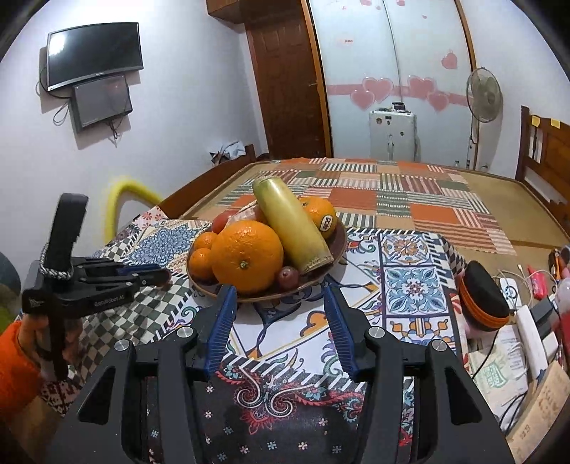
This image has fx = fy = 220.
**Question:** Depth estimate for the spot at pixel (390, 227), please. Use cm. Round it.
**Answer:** It's about 59 cm away.

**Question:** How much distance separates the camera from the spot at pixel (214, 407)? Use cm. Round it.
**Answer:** 12 cm, roughly.

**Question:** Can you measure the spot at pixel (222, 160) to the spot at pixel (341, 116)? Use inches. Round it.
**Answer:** roughly 46 in

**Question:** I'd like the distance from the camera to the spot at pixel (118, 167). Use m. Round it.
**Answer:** 1.06 m from the camera.

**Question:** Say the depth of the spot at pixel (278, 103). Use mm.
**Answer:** The camera is 2388 mm from the spot at pixel (278, 103).

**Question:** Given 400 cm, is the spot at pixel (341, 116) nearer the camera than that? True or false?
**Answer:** true

